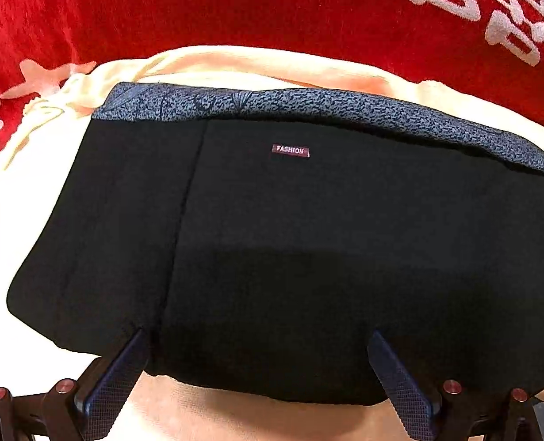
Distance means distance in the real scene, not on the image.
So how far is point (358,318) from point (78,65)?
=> They're about 34.7 centimetres apart.
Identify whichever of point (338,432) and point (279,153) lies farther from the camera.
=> Point (279,153) is the more distant one.
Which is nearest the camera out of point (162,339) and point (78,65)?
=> Point (162,339) is closer.
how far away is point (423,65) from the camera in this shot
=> About 18.8 centimetres from the camera.
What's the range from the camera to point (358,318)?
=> It's 12.1 centimetres away.
